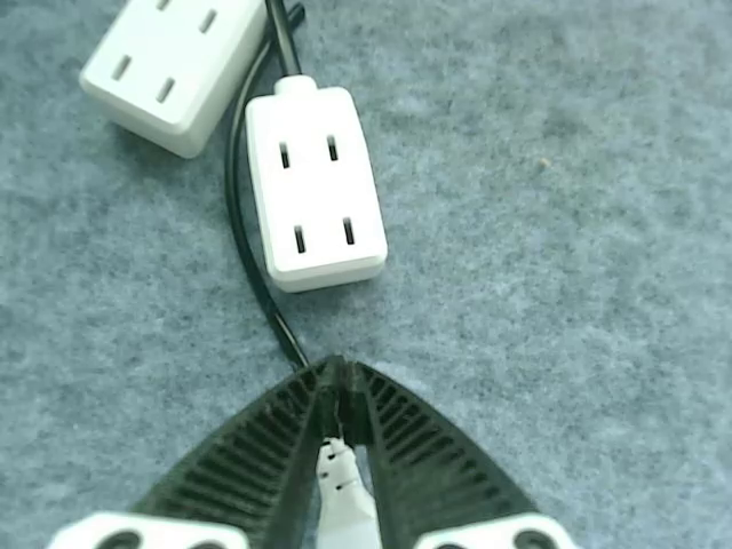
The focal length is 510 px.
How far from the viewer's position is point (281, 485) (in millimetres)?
87

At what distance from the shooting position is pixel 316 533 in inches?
4.73

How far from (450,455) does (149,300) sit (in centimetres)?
9.1

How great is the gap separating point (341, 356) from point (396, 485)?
2.01 inches

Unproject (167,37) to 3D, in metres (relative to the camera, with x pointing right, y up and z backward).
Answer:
(-0.054, 0.060, -0.131)

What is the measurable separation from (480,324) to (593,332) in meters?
0.031

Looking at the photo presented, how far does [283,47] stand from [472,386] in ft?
0.354

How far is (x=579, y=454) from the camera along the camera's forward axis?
13.7 cm

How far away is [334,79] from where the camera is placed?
0.505 ft

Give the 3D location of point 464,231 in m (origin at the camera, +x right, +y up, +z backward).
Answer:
(0.024, 0.012, -0.147)

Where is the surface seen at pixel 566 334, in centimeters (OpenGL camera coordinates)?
(5.2, -1.6, -14.3)

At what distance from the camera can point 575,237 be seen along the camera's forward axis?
14.8 centimetres

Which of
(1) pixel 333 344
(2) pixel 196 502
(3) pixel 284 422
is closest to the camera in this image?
(2) pixel 196 502

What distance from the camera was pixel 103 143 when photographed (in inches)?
5.75

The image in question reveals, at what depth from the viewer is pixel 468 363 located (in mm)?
140

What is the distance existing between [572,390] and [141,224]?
126 mm

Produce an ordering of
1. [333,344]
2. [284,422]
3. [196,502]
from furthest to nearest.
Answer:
[333,344], [284,422], [196,502]

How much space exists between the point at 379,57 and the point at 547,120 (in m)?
0.054

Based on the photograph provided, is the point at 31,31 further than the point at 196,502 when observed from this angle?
Yes

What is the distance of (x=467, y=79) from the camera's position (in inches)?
6.17

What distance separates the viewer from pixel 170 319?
0.138m

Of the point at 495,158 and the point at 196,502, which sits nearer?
the point at 196,502
